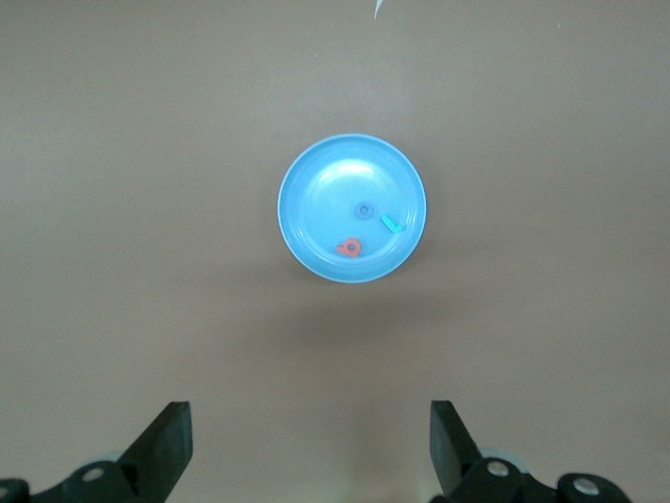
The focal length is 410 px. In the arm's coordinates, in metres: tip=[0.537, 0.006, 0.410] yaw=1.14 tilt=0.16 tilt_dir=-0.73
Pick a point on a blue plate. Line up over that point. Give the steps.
Blue plate: at (352, 196)
Where the gripper would land: (344, 229)
Gap right in the picture ≈ 0.010 m
Gap up in the picture ≈ 0.045 m
Picture right, in the arm's axes = (cos(yaw), sin(yaw)) = (cos(1.14), sin(1.14)) = (0.418, 0.909)
Picture up, in the arm's axes = (-sin(yaw), cos(yaw)) = (-0.909, 0.418)
Move = gap right × picture right + gap up × picture up = 0.010 × (0.418, 0.909) + 0.045 × (-0.909, 0.418) = (-0.037, 0.028) m
New position = tip + move = (0.537, 0.006) + (-0.037, 0.028) = (0.500, 0.034) m
Distance to move = √((-0.037)² + 0.028²) = 0.046 m
Already lined up (within 0.02 m)? 0.046 ≥ 0.02, so no
